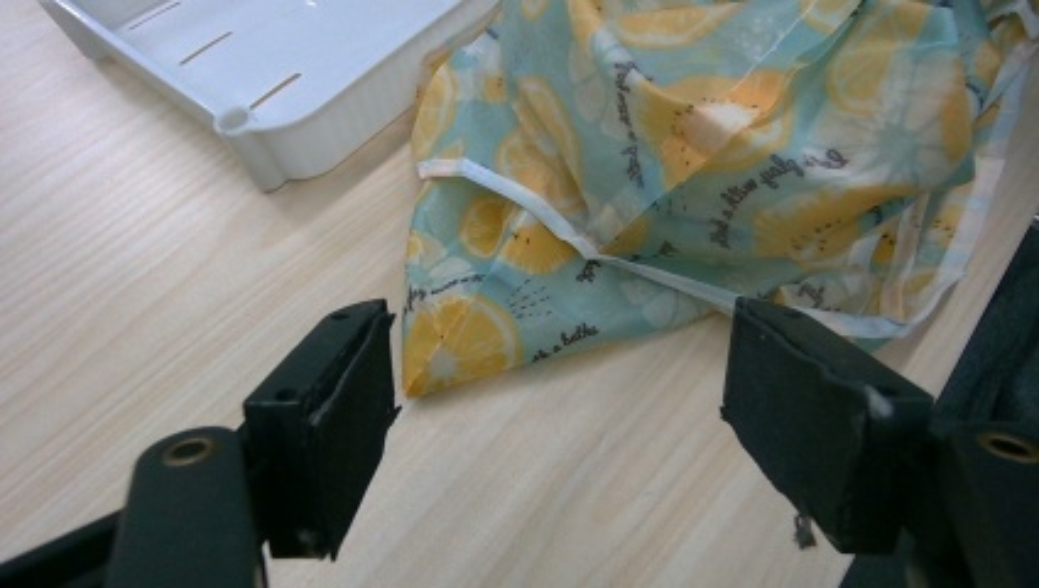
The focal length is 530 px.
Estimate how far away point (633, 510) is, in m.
0.170
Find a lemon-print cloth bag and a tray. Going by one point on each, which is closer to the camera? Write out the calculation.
Lemon-print cloth bag: at (684, 148), depth ≈ 13.4 cm
Tray: at (305, 74), depth ≈ 28.5 cm
Compare the depths: 13.4 < 28.5
Answer: lemon-print cloth bag
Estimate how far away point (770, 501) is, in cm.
17.0
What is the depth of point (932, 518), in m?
0.062
